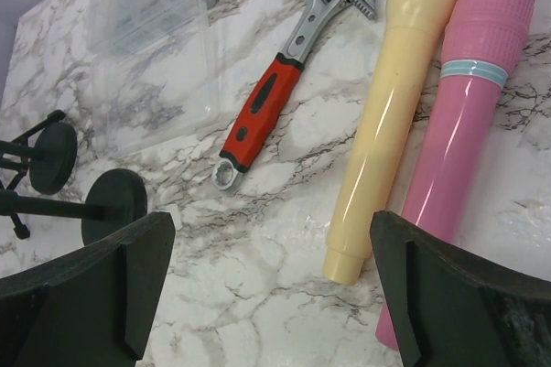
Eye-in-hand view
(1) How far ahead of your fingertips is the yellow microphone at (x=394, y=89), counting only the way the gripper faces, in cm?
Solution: 10.8
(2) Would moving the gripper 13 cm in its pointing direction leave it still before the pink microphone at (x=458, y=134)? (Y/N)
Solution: N
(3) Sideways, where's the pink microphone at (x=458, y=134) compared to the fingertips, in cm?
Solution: right by 10.5
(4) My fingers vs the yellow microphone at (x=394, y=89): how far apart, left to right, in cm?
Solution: right by 7.6
